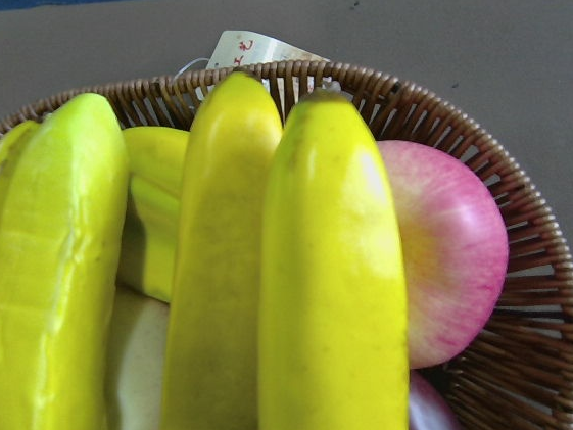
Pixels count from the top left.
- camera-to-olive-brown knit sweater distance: olive-brown knit sweater not visible
